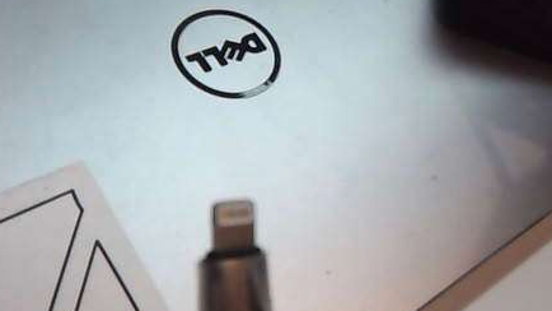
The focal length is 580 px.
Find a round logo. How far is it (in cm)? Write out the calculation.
Position in the image: (225, 52)
Edge pixels: (172, 53), (279, 53)
Size in pixels = 279 - 172 = 107 px
Actual size ~ 4.0 cm
Distance from the camera = focal length * actual size / size in pixels = 580 * 4.0 / 107 = 21.7 cm
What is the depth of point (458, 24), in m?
0.256
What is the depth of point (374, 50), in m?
0.236
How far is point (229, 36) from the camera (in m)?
0.218
